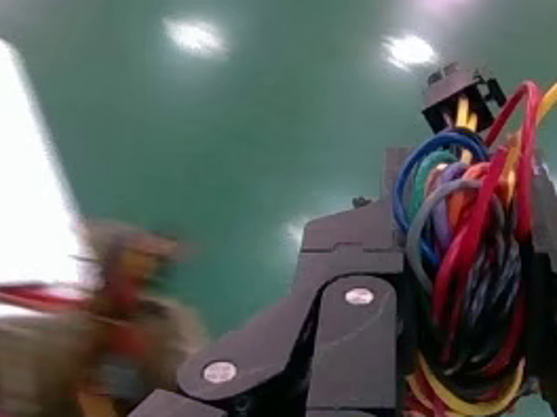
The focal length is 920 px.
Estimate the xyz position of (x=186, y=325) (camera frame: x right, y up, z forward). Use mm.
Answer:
(-51, -68, 555)

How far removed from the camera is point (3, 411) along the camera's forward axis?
0.494 metres

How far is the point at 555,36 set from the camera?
3.298 metres

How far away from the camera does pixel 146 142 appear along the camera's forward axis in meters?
2.179

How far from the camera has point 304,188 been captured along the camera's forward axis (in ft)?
7.315

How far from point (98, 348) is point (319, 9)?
2476 millimetres

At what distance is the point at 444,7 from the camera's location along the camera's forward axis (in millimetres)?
3171

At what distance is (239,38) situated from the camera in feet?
8.602

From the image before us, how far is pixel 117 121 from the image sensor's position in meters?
2.197

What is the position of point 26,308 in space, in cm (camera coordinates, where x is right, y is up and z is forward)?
(-13.8, -5.6, 54.1)

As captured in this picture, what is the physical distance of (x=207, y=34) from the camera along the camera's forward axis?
2581 millimetres

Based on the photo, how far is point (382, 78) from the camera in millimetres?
2704

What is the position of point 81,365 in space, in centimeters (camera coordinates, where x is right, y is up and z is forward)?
(-10.6, -8.6, 53.1)
